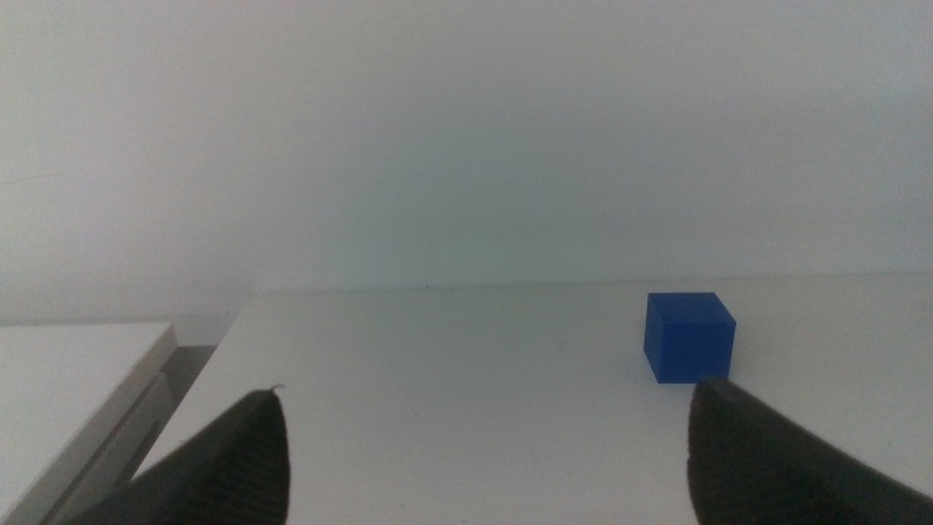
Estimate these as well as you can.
Query: How far is it from the fingertips to the blue cube seen at x=688, y=323? I need it in cm. Round it. Number only.
Result: 37
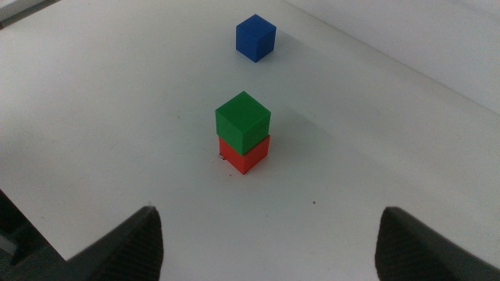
Query: How far is it from the fingertips to the green cube seen at x=242, y=115? I need it in cm. Round it. Number only.
Result: 32
